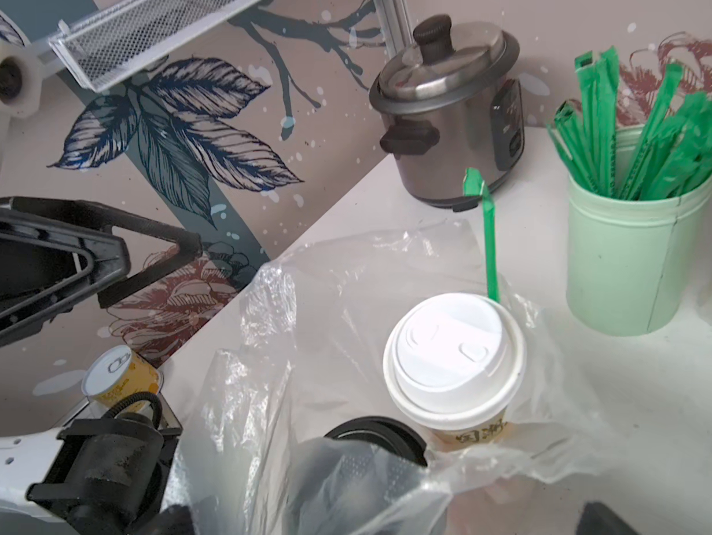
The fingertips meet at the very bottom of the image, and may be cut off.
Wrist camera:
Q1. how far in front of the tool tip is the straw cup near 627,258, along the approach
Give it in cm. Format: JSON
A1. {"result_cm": 25.0}

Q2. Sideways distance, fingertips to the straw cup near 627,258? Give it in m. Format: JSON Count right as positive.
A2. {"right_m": 0.203}

